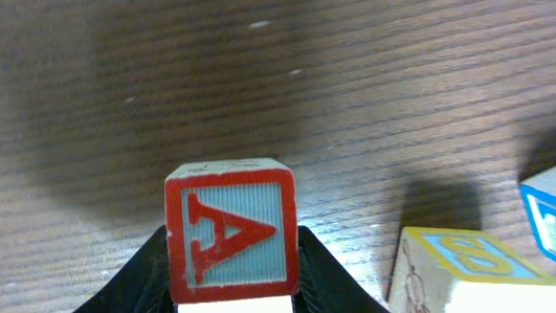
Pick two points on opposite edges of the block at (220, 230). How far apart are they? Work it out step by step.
True size ≈ 2.9 cm
Endpoints: (168, 234), (295, 226)
Apparent size = sqrt((295 - 168)^2 + (234 - 226)^2) = 127 px
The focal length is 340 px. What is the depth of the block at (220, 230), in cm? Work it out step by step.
Depth = focal length * true size / apparent size = 340 * 2.9 / 127 = 7.8 cm
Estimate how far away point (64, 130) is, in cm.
10.3
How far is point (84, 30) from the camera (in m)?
0.098
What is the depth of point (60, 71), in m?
0.100
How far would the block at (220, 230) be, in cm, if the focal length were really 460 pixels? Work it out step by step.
Depth = focal length * true size / apparent size = 460 * 2.9 / 127 = 10.5 cm
